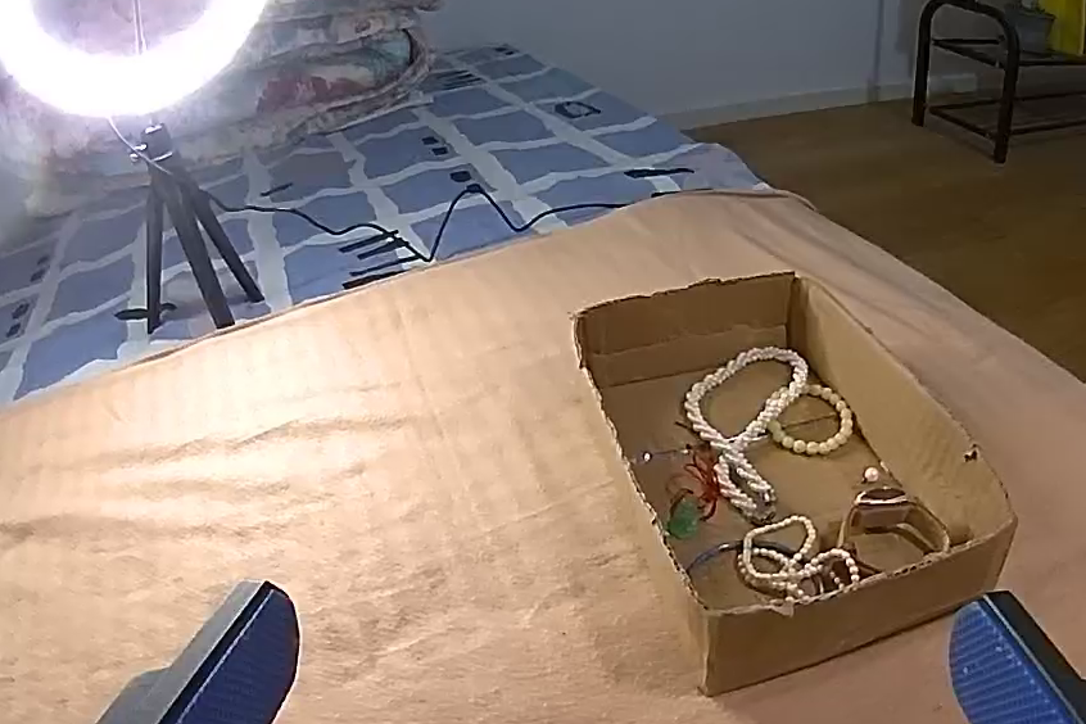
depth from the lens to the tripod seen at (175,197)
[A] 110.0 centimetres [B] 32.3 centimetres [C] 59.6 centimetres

[C]

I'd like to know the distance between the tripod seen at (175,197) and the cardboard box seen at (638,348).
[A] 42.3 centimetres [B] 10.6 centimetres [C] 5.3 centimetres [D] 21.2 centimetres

[A]

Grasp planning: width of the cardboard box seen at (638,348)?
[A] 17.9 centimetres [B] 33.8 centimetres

[A]

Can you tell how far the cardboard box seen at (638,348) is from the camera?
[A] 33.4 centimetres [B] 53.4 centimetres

[B]

